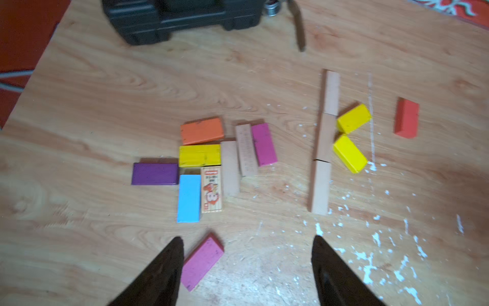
Query: If you edit the photo so the red block seen at <408, 109> and the orange block seen at <204, 131> trade places, would the red block seen at <408, 109> then be on the right or left of the orange block seen at <204, 131>?
Result: Left
Query: To pass between the orange block seen at <204, 131> and the red block seen at <408, 109> without going around either, which side of the orange block seen at <204, 131> should the fingers skim past, left or right?
Result: Right
Query: If you stood behind the camera looking the way it points, which hand would be on the side of the large black case seen at <145, 20>: right or left?
Result: Left
Query: If a marble started at the large black case seen at <145, 20> and rolled straight toward the left edge of the photo, would it cross the photo's centre line?
Result: No
